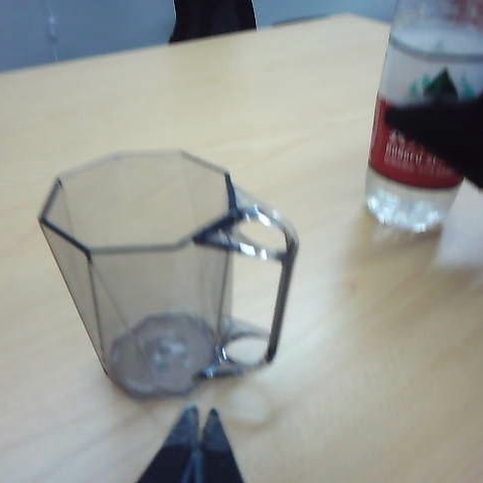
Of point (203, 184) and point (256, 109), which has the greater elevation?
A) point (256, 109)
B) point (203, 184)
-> B
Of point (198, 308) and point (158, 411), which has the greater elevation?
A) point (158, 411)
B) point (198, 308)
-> B
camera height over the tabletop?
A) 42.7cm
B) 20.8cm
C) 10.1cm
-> B
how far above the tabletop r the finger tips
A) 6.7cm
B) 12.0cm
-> B
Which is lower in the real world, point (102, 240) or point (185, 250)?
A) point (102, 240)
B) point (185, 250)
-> A
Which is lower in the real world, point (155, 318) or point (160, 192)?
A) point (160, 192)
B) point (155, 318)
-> B
